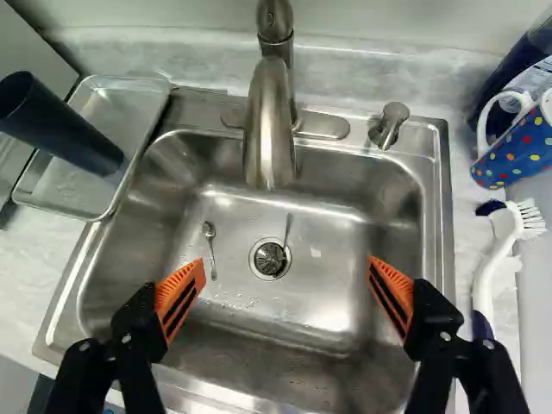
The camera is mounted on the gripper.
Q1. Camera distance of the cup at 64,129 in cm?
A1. 30.0

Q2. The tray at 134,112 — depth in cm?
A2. 44.6

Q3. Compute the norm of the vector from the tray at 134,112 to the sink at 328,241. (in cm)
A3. 53.3

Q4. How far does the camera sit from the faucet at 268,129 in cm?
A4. 17.2

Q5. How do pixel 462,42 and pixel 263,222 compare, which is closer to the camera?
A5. pixel 462,42

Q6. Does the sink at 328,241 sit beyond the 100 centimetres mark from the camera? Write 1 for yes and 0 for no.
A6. 0

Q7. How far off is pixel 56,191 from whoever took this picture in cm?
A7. 40.2

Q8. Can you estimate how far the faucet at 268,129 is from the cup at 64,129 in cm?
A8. 34.5

